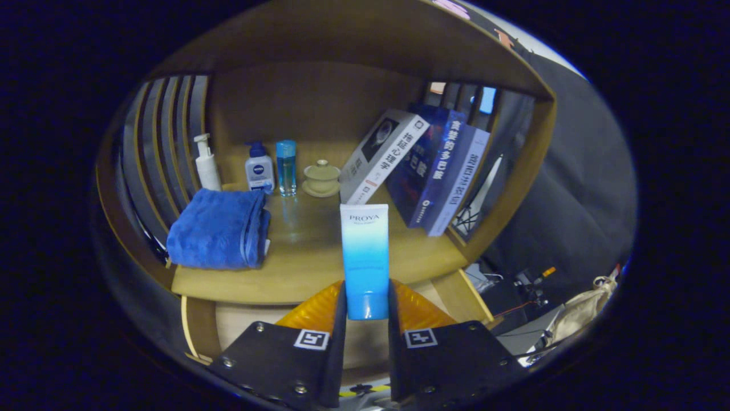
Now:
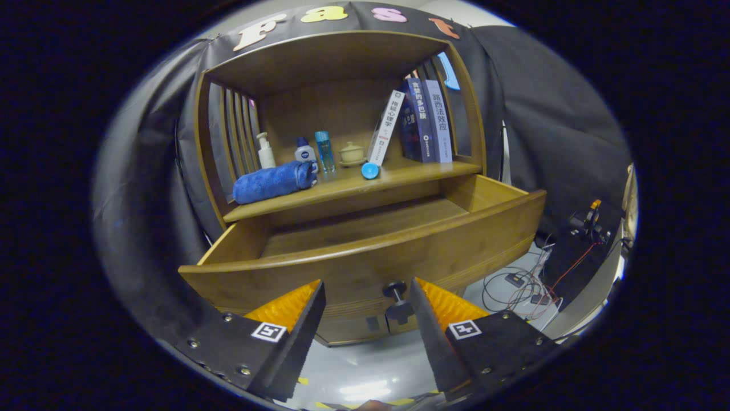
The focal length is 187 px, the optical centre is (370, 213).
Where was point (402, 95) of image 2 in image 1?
[425, 126]
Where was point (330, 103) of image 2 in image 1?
[313, 92]
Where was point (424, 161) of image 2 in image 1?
[410, 225]
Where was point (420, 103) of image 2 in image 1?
[445, 156]
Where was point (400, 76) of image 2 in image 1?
[425, 78]
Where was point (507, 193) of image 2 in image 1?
[475, 305]
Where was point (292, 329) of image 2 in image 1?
on the gripper
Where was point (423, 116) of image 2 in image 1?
[438, 176]
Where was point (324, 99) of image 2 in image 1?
[306, 84]
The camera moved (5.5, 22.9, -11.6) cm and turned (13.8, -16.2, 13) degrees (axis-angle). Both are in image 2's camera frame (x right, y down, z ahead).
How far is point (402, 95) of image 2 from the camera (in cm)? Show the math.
In image 1: (425, 126)
Lens distortion: too large to triangulate
Depth ≈ 39.5 cm
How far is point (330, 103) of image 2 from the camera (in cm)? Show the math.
In image 1: (313, 92)
Lens distortion: too large to triangulate
Depth ≈ 50.8 cm
